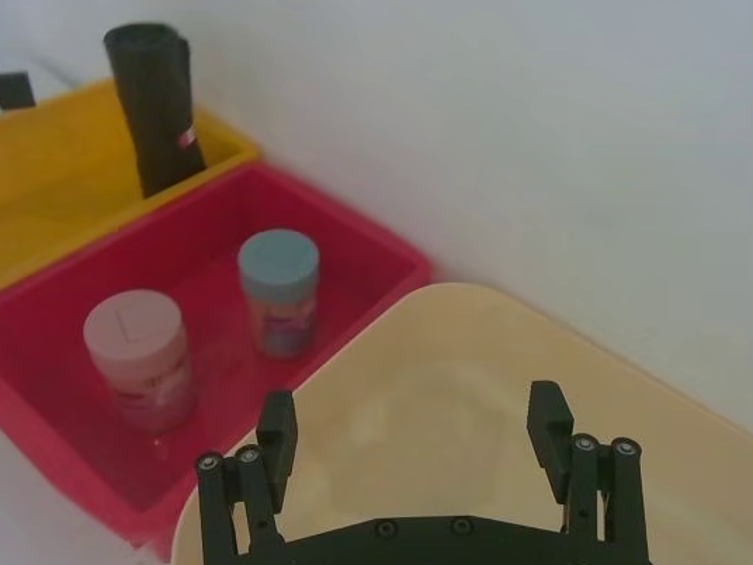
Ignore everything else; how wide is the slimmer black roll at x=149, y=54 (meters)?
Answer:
0.046 meters
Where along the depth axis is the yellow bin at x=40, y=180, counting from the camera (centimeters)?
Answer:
47.0 centimeters
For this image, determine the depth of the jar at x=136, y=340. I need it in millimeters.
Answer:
287 millimeters
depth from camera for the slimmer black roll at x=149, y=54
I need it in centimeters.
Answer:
34.4 centimeters
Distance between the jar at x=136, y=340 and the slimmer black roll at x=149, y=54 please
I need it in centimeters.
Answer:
18.6 centimeters
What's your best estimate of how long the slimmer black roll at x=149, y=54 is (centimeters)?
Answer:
10.6 centimeters
